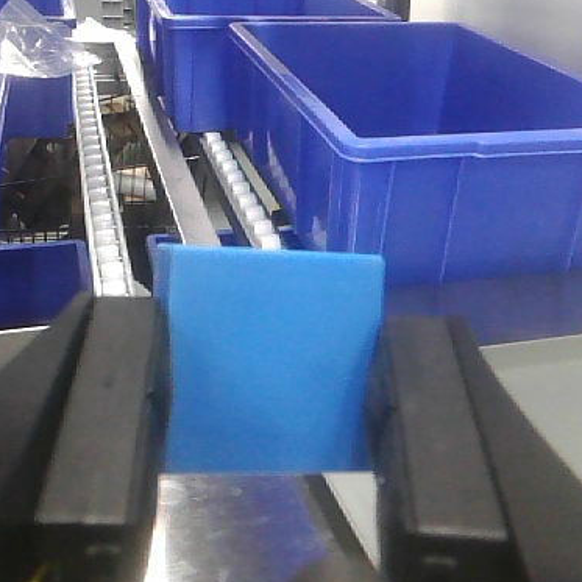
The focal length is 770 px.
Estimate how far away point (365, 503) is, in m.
0.421
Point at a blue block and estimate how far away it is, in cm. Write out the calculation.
Pixel: (264, 337)
Opposite edges: (268, 250), (268, 473)
Apparent size = 473 − 250 = 223 px
Real size ≈ 3.5 cm
Distance = focal length × real size ÷ apparent size = 770 × 3.5 ÷ 223 = 12.1 cm
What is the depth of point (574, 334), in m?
0.611
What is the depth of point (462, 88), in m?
1.063
